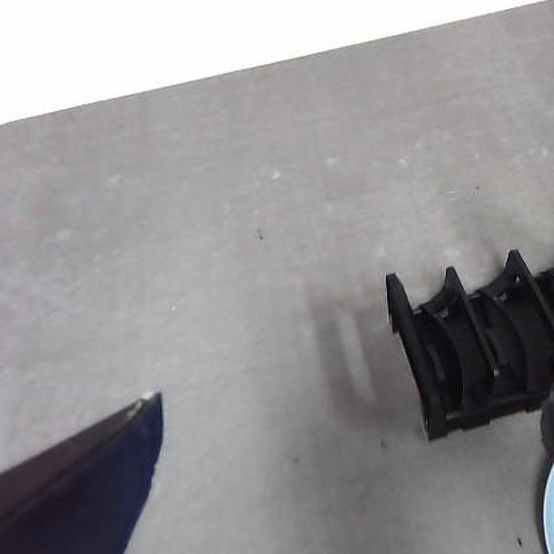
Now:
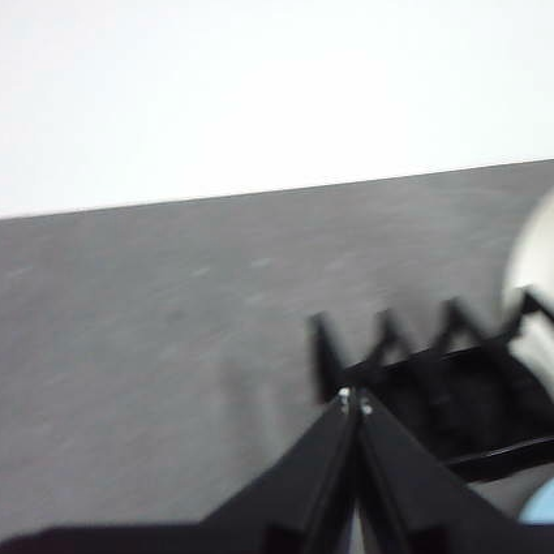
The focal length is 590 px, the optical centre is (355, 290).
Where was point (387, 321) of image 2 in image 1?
[454, 280]
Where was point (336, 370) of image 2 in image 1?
[409, 338]
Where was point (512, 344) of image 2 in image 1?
out of view
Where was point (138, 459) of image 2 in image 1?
[254, 388]
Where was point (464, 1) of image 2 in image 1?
out of view
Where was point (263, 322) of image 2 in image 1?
[340, 239]
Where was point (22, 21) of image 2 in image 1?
out of view
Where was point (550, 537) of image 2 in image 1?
on the gripper
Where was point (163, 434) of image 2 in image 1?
[269, 364]
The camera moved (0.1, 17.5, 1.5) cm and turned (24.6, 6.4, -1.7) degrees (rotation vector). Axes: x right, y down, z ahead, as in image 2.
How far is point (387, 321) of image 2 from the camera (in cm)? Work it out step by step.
Match in image 1: (454, 280)
Lens distortion: small
Corrected for the turn = (454, 280) rotated by (-24.6, -6.4, 1.7) degrees = (388, 549)
Parallax in y = 549 − 321 = 228 px
Pixels from centre = 549 − 290 = 259 px
Depth = (focal length × move down − pixels from centre × move ahead) / parallax = (590 × 17.5 − 259 × 1.5) / 228 = (10325 − 388.5) / 228 = 9936.5 / 228 = 43.6 cm
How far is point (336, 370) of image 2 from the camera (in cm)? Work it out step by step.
Match in image 1: (409, 338)
Lens distortion: small
Corrected for the turn = (409, 338) rotated by (-24.6, -6.4, 1.7) degrees = (339, 621)
Parallax in y = 621 − 370 = 251 px
Pixels from centre = 621 − 290 = 331 px
Depth = (focal length × move down − pixels from centre × move ahead) / parallax = (590 × 17.5 − 331 × 1.5) / 251 = (10325 − 496.5) / 251 = 9828.5 / 251 = 39.2 cm
